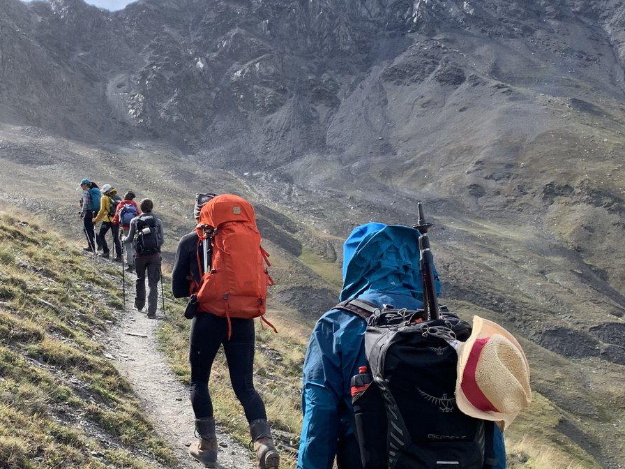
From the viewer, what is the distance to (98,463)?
647cm

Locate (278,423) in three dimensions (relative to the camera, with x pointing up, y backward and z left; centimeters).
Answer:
(-307, -1104, 56)

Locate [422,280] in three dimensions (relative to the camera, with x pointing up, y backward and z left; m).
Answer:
(-0.27, -4.10, -0.61)

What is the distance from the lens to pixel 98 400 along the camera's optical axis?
27.6ft

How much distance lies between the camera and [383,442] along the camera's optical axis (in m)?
3.25

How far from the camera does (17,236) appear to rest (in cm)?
1683

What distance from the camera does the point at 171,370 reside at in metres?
11.7

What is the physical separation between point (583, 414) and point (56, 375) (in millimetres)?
49517

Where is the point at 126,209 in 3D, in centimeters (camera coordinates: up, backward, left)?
(73, -1972, 544)

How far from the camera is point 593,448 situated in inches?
1732

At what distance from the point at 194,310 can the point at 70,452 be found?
1.95 metres

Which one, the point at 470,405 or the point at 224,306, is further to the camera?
the point at 224,306

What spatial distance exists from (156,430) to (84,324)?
4.52m

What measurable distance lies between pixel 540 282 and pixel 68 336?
7790cm

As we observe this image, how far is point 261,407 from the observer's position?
24.8ft

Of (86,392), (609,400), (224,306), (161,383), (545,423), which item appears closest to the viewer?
(224,306)

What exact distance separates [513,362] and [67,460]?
461 centimetres

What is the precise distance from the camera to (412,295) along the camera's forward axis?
409 centimetres

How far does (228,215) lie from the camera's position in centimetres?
715

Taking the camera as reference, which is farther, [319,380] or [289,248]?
[289,248]

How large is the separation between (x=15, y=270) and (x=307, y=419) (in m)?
11.2

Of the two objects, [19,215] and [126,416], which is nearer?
[126,416]

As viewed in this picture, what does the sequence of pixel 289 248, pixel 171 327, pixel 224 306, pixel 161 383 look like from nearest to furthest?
pixel 224 306, pixel 161 383, pixel 171 327, pixel 289 248
